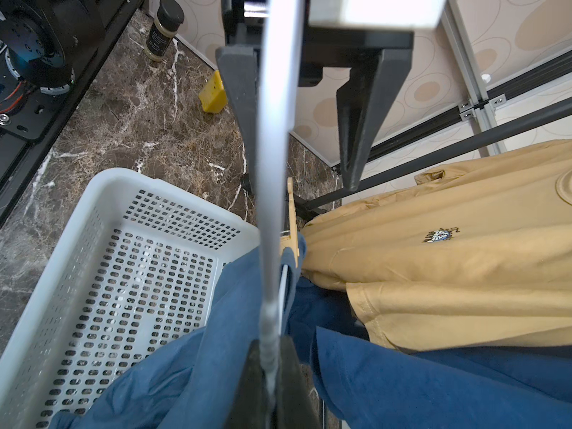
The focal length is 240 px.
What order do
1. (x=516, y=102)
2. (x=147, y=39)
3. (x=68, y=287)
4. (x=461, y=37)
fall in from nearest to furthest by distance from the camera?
(x=68, y=287) → (x=147, y=39) → (x=461, y=37) → (x=516, y=102)

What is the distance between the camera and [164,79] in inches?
18.32

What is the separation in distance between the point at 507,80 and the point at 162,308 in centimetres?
88.4

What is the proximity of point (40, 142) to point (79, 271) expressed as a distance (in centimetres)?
18.0

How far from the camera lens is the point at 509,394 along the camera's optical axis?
0.531ft

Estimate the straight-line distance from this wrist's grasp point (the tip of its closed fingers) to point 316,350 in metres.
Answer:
0.165

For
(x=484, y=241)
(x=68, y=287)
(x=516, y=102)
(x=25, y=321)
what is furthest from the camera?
(x=516, y=102)

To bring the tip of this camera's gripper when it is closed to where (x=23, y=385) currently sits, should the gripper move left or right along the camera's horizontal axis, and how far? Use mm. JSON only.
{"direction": "left", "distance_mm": 246}

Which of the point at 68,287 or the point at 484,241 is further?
the point at 484,241

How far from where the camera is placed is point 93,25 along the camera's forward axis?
0.904ft

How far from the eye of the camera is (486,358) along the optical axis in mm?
222

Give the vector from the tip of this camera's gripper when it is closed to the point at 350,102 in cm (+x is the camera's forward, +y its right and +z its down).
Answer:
(7.7, 5.0, -12.4)

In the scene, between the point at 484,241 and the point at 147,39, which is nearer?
the point at 484,241

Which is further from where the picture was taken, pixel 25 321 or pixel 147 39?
pixel 147 39

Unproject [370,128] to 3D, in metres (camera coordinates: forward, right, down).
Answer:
(0.150, 0.051, -0.049)

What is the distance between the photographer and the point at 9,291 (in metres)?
0.258

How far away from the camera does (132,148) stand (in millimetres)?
391

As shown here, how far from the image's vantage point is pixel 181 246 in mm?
407

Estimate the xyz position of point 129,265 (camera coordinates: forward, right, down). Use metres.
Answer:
(0.346, -0.236, 0.072)

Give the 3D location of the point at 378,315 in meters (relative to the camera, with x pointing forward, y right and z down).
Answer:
(0.267, 0.098, 0.102)

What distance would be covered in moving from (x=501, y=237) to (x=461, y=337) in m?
0.130

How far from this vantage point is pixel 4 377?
182mm

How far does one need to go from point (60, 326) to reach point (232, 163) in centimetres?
38.7

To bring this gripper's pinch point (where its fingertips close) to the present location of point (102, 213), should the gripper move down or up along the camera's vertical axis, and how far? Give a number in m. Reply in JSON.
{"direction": "up", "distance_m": 0.051}

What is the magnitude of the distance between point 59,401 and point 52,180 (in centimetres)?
25.9

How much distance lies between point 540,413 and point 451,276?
6.04 inches

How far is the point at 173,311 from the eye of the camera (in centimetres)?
37.6
